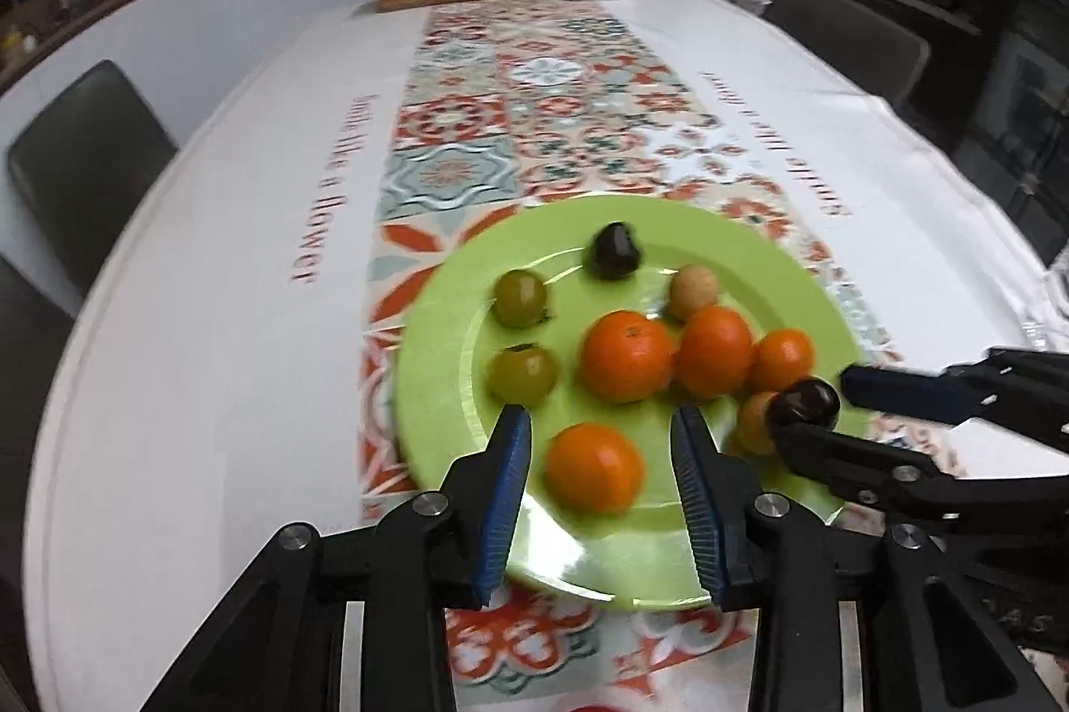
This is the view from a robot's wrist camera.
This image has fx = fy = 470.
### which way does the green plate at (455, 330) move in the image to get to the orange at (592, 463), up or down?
down

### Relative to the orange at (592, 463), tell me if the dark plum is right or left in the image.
right

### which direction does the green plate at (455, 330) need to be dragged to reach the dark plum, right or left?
right

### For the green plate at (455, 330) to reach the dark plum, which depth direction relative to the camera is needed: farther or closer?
closer

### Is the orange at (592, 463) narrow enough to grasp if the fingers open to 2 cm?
no

